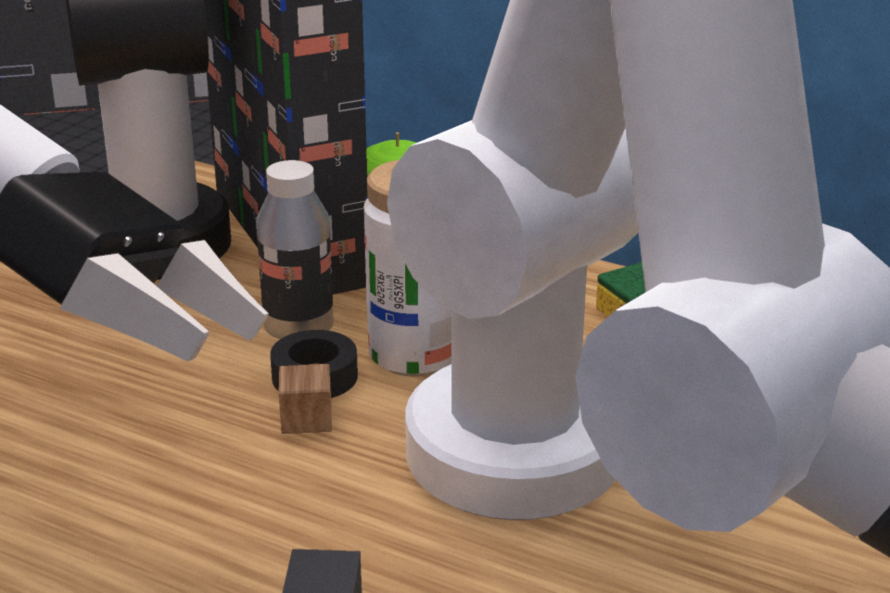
What's the front-to-back distance from the bottle near x=294, y=252 to point x=872, y=156, relative to the camera?
13.4 inches.
How far is the cube near x=305, y=398 from me, looking through this camera?
33.3 inches.
closest to cam between point x=785, y=195 and point x=623, y=295?
Point x=785, y=195.
distance from camera to point x=715, y=336?
20.6 inches.
